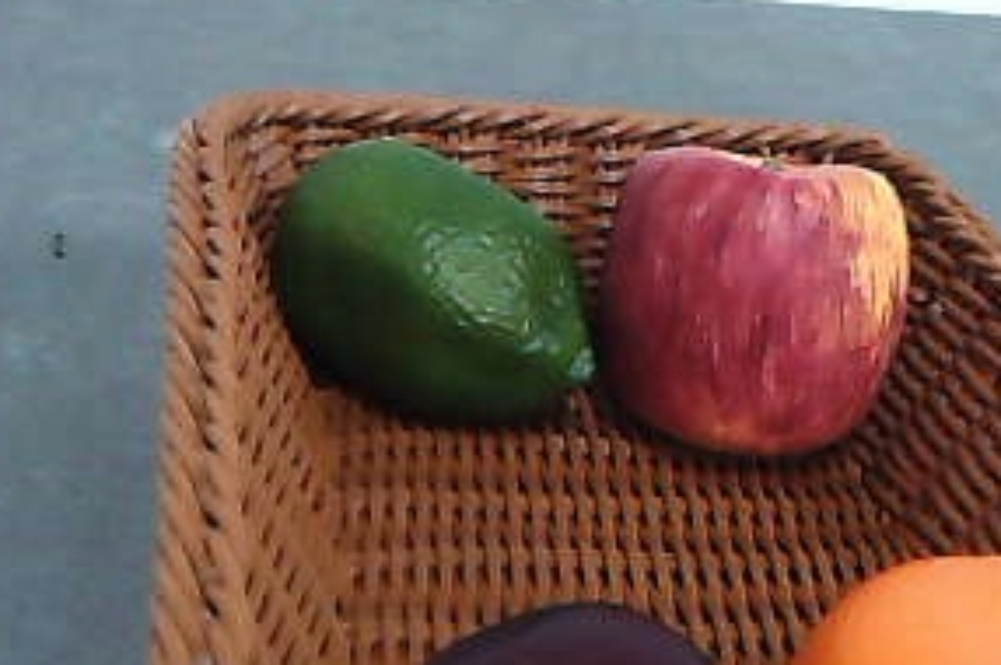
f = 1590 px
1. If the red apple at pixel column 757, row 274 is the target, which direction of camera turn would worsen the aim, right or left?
left
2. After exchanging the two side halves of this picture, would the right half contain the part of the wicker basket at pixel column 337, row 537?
yes
